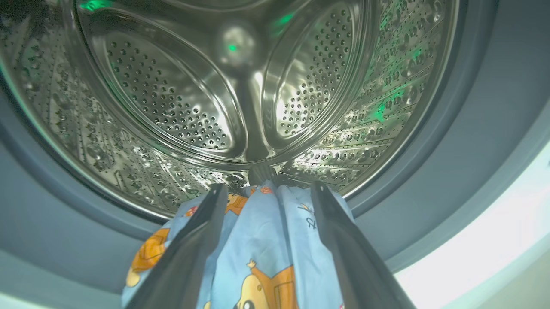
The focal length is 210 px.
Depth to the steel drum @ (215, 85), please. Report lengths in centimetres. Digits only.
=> 37.9
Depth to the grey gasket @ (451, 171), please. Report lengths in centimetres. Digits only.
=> 14.9
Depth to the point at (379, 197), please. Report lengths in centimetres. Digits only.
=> 19.2
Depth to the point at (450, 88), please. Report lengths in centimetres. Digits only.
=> 16.3
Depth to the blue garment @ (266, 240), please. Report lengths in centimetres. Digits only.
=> 14.3
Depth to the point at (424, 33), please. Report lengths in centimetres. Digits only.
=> 28.0
